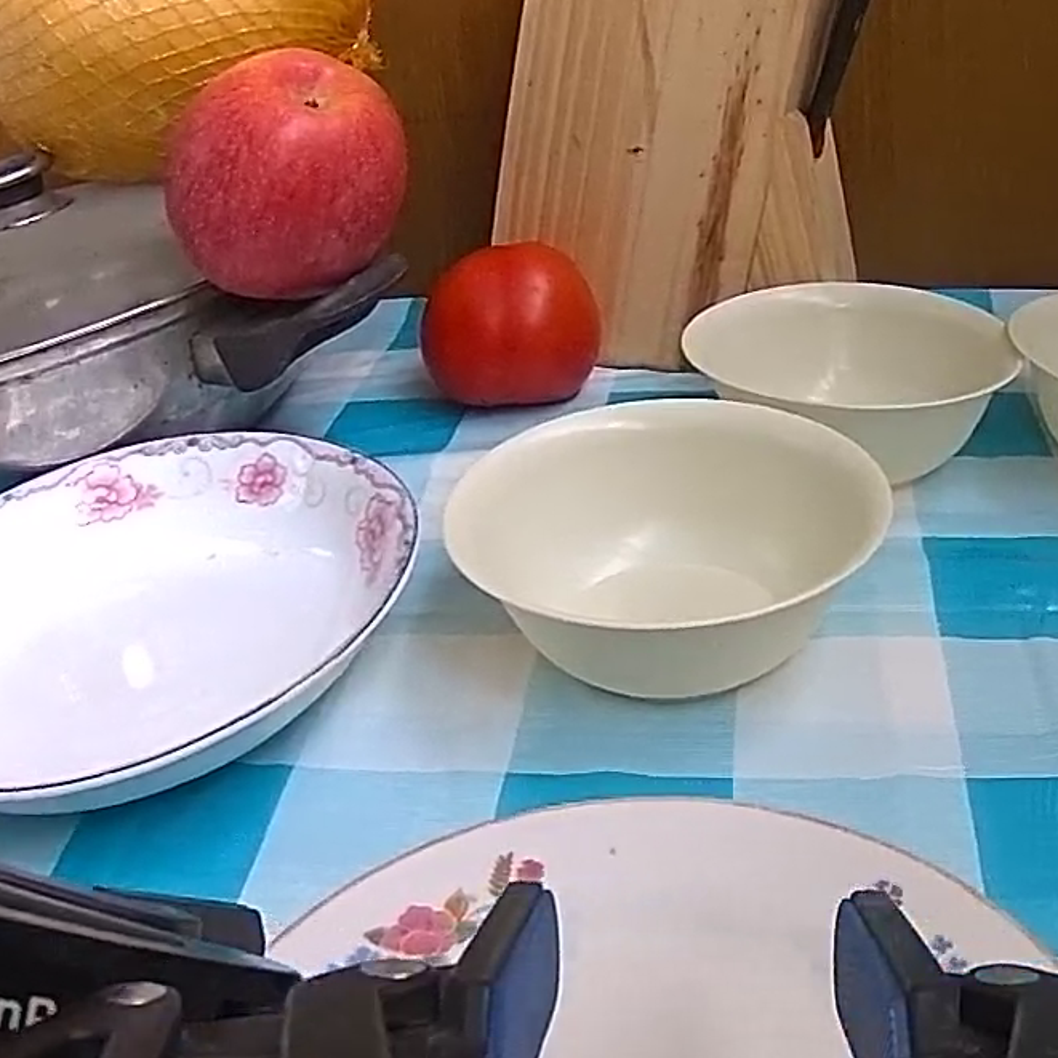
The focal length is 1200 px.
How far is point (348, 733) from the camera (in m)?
0.31
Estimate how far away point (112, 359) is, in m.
0.37
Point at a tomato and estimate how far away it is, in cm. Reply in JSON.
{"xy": [508, 317], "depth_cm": 44.1}
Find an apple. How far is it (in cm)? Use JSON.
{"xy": [285, 165], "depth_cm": 33.9}
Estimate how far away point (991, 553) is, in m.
0.37
